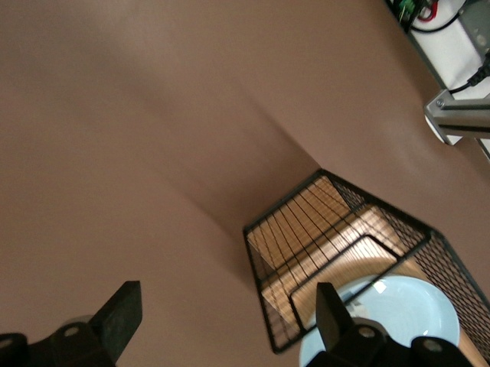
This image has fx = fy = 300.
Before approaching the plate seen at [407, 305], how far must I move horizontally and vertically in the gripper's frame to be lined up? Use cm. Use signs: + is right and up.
(+19.0, -8.5)
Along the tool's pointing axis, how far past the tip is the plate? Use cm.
15.9
